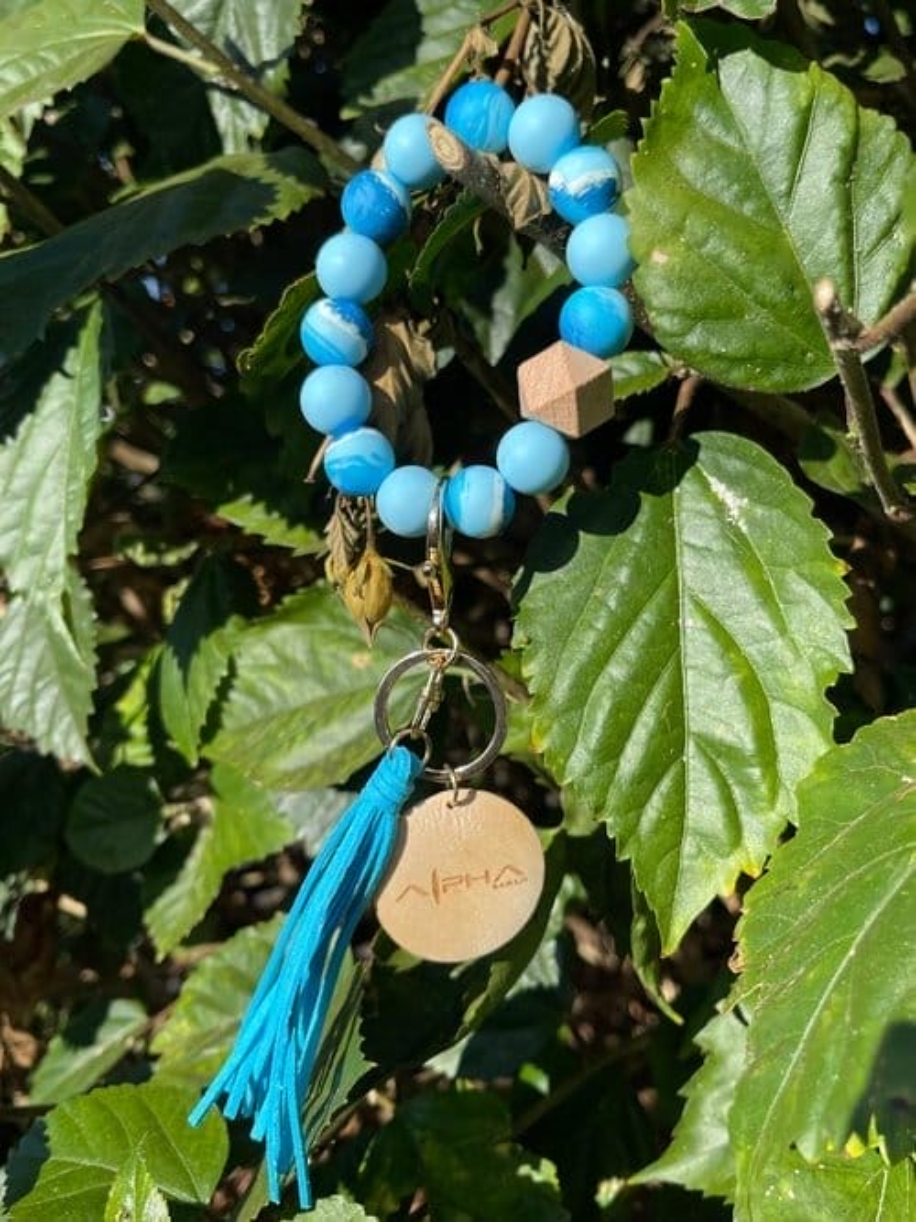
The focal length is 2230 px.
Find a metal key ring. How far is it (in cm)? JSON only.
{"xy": [403, 731], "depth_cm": 46.8}
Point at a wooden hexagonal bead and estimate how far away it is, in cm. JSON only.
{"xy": [567, 389], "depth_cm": 43.7}
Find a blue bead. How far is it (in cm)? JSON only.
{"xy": [585, 184], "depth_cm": 44.5}
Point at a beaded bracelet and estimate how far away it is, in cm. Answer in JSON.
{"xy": [543, 376], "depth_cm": 44.3}
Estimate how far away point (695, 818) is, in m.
0.46
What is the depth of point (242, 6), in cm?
55.5
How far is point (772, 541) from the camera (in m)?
0.47
